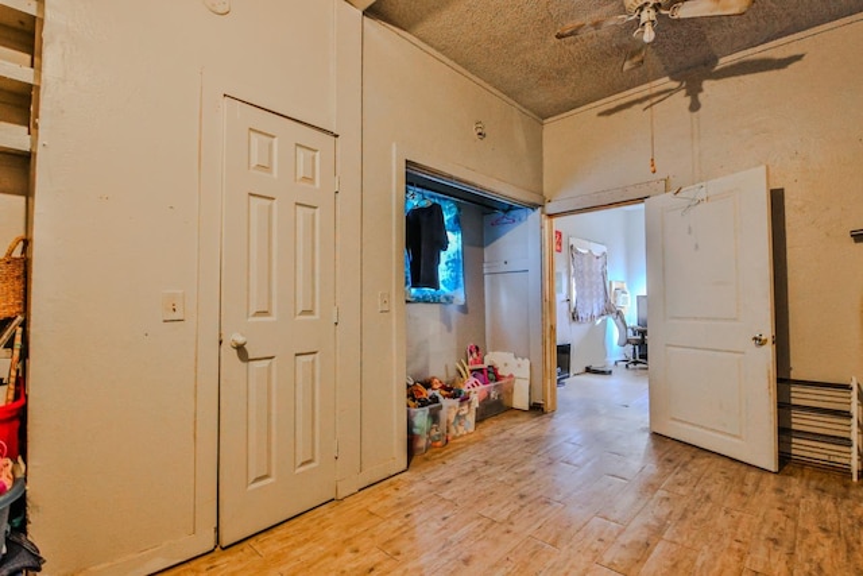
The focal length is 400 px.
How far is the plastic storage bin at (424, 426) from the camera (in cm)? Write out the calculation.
Opposite edges: (423, 406), (423, 453)
True span ≈ 34.7 cm
Span in the image = 453 − 406 = 47 px
Depth = focal length × true span / span in the image = 400 × 34.7 / 47 = 295.3 cm
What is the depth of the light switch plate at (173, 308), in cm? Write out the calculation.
Opposite edges: (173, 291), (173, 321)
True span ≈ 13.2 cm
Span in the image = 321 − 291 = 30 px
Depth = focal length × true span / span in the image = 400 × 13.2 / 30 = 176.0 cm
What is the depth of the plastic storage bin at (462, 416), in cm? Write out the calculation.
Opposite edges: (449, 399), (449, 440)
True span ≈ 34.3 cm
Span in the image = 440 − 399 = 41 px
Depth = focal length × true span / span in the image = 400 × 34.3 / 41 = 334.6 cm
